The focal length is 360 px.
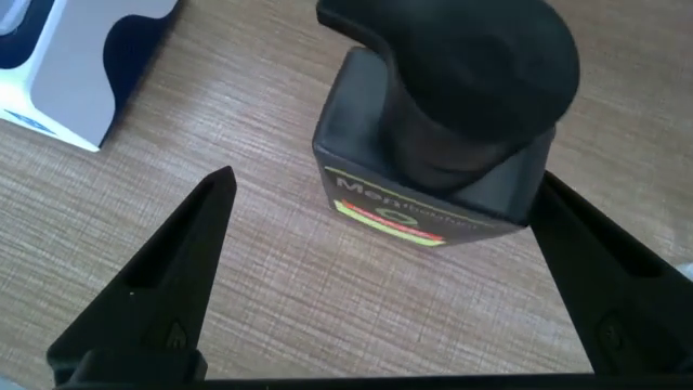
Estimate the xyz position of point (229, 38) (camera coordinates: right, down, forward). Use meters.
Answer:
(-0.068, -0.092, 0.210)

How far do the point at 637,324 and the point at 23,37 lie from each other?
22.2 cm

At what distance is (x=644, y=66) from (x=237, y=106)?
0.786ft

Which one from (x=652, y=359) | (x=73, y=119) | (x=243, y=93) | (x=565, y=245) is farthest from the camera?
(x=243, y=93)

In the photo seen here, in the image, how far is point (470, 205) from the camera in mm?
86

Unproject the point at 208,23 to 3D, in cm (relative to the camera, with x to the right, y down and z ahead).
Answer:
(-8.1, -10.2, 21.1)

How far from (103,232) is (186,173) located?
0.173 ft

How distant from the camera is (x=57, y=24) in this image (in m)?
0.145

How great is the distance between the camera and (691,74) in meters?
0.206

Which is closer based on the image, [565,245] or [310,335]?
[565,245]

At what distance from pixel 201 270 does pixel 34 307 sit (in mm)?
155

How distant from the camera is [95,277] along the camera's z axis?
0.596 feet

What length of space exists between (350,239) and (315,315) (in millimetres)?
42

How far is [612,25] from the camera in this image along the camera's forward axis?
21.3cm

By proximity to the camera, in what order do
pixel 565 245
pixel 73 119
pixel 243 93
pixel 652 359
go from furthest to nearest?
pixel 243 93 > pixel 73 119 > pixel 565 245 > pixel 652 359

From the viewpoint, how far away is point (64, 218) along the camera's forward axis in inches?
7.40

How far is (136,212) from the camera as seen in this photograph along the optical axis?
0.619ft

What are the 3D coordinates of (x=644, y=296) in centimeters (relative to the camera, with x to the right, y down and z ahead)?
(6.0, 2.1, 7.0)

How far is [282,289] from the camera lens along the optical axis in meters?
0.181

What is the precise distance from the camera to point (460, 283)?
182 mm

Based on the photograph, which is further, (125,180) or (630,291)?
(125,180)

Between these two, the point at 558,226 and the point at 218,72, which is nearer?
the point at 558,226

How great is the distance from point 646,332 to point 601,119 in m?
0.174
